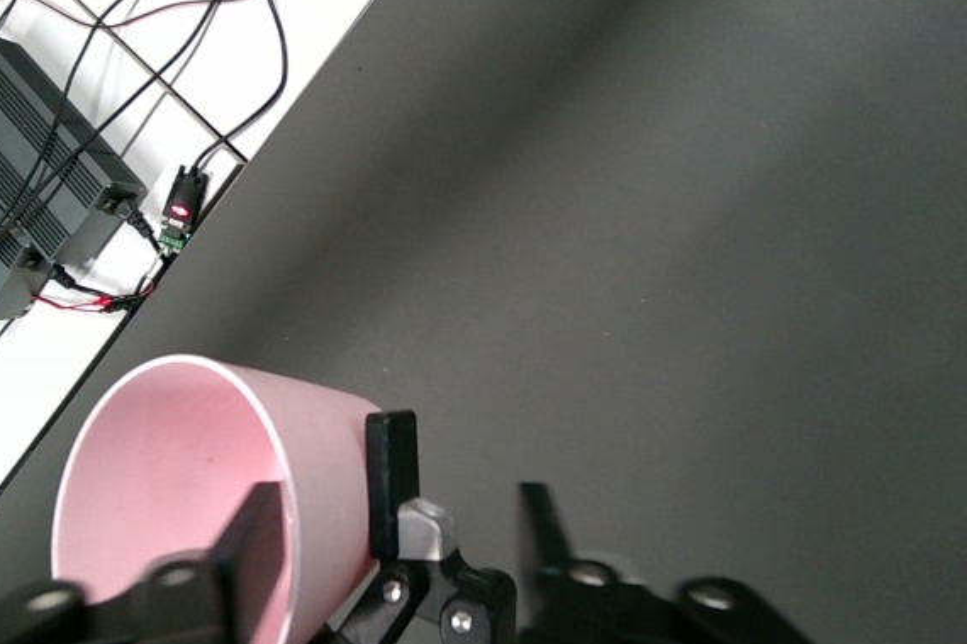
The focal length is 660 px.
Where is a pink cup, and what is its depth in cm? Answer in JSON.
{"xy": [170, 455], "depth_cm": 18.6}
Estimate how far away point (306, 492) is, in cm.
14.3
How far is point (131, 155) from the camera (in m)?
0.715
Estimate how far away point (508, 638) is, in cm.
16.3
